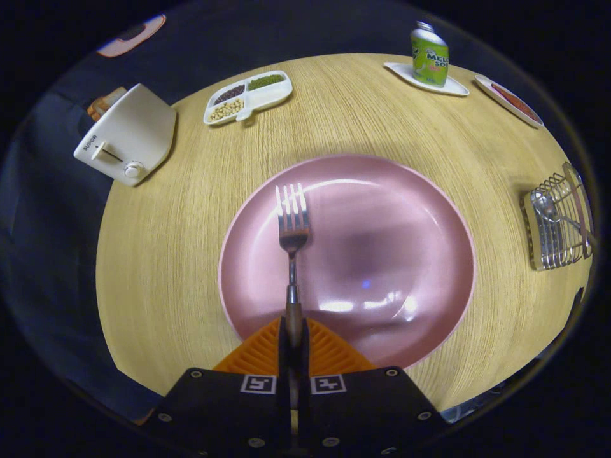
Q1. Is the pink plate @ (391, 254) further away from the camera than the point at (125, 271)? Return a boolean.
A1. false

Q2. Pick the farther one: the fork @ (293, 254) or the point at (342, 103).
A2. point at (342, 103)

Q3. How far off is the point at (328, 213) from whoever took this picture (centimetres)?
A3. 18.4

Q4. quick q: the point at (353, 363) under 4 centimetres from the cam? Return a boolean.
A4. false

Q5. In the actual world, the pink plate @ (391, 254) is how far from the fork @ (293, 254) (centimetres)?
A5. 8.1

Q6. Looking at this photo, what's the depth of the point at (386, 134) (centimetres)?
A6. 20.4

